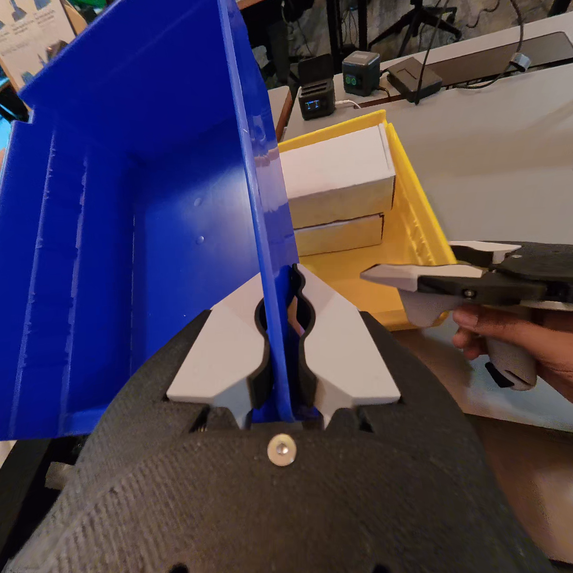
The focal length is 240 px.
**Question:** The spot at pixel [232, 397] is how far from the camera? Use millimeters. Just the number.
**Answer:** 65

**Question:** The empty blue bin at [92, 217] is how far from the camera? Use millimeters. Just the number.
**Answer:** 231

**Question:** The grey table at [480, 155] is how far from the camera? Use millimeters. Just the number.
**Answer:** 379

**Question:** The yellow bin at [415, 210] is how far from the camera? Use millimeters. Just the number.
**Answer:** 276

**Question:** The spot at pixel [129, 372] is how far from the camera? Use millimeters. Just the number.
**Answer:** 224

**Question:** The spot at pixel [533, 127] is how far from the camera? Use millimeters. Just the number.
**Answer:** 373

